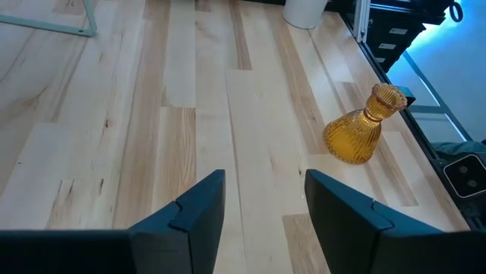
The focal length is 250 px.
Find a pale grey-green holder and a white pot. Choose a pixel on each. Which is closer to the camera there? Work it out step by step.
Pale grey-green holder: at (12, 20), depth ≈ 36.8 cm
White pot: at (302, 11), depth ≈ 47.7 cm
Depths: 36.8 < 47.7
Closer: pale grey-green holder
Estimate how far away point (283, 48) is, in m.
0.450
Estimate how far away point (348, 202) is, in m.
0.073
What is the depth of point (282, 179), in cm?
29.3
